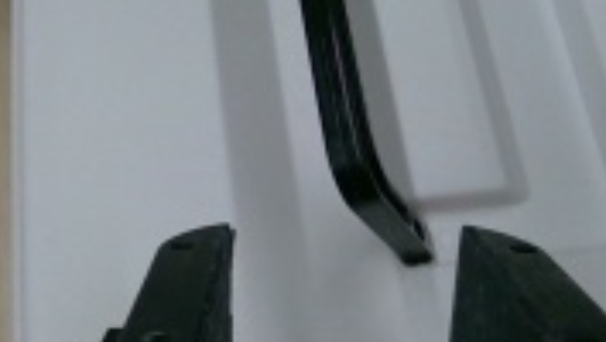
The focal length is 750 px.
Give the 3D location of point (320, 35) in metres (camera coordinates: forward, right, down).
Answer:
(0.137, 0.003, -0.024)

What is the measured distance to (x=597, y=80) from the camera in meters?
0.19

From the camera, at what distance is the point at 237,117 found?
0.565 feet

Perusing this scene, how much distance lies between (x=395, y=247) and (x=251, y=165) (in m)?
0.04

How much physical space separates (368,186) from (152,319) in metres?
0.06

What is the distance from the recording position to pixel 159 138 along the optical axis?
0.17m

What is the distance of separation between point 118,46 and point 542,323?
5.20 inches

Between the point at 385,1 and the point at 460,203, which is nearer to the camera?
the point at 460,203

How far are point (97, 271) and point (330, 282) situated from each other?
49 millimetres

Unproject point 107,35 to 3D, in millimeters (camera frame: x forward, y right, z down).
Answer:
(180, -47, -32)

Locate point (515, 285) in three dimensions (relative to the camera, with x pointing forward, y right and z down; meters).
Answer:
(0.084, 0.024, 0.013)

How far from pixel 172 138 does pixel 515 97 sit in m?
0.08

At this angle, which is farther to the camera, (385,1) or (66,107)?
(385,1)

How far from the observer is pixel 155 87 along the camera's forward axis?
174 mm

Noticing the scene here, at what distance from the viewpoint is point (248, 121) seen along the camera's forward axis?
17.2cm

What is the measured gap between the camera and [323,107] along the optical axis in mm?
133

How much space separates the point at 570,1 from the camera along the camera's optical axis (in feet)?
0.65

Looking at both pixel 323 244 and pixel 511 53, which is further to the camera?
pixel 511 53

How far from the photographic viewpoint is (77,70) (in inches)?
6.91

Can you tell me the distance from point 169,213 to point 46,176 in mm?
29

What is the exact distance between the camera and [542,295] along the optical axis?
3.20 inches
